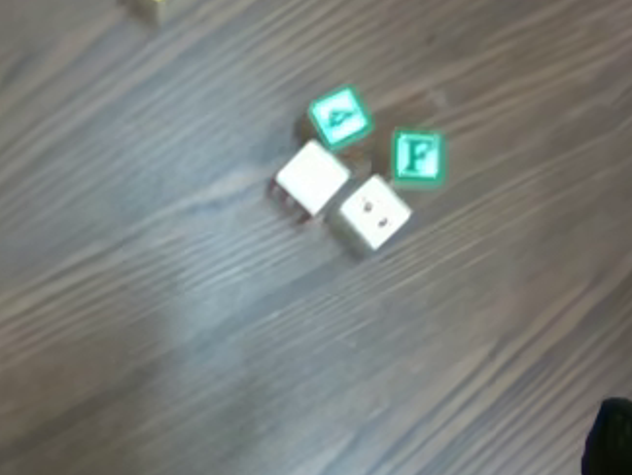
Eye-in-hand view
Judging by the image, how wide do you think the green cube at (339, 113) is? 0.032 m.
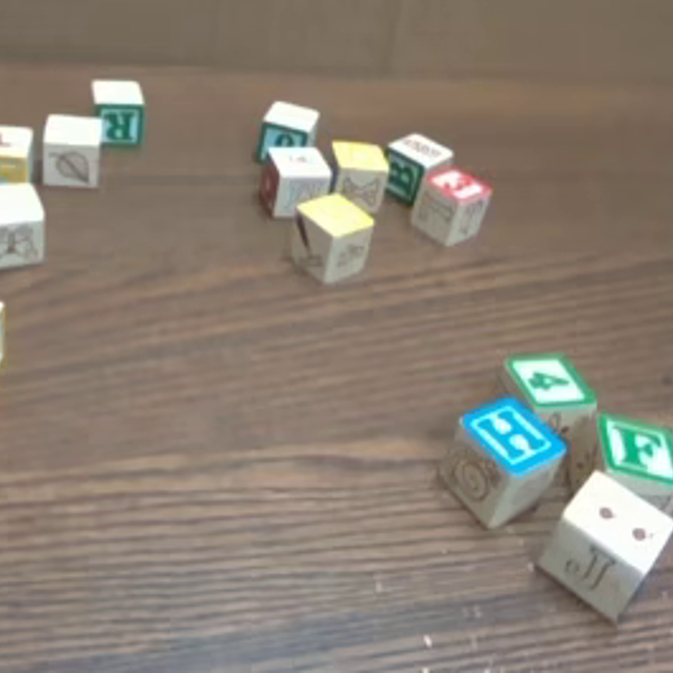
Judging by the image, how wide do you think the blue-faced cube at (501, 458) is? 0.043 m.
